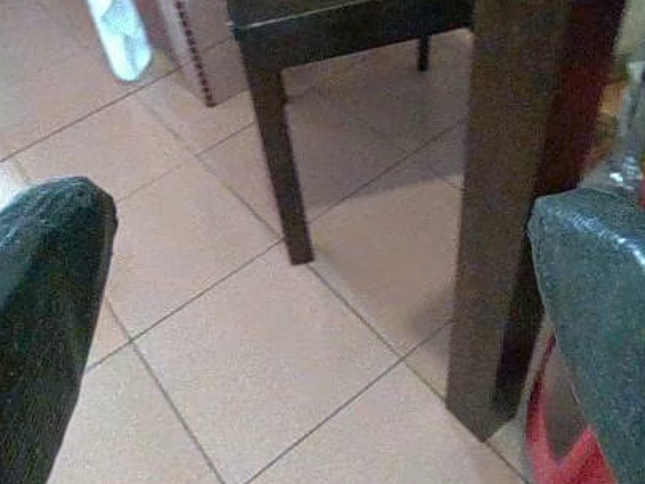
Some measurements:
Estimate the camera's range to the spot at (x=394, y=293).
Approximately 931 mm.

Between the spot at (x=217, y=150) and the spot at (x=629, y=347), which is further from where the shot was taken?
The spot at (x=217, y=150).

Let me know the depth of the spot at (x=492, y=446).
Approximately 790 mm.

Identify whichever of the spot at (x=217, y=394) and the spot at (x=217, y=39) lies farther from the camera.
The spot at (x=217, y=39).

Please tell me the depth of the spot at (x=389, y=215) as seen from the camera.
Approximately 1019 mm.

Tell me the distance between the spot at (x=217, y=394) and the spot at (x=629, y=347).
Approximately 833 mm.

